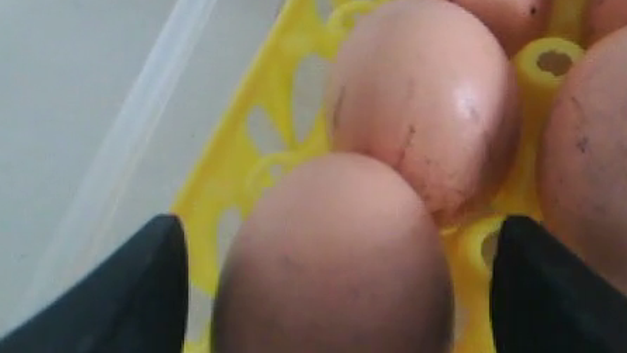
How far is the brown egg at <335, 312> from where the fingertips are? 19 mm
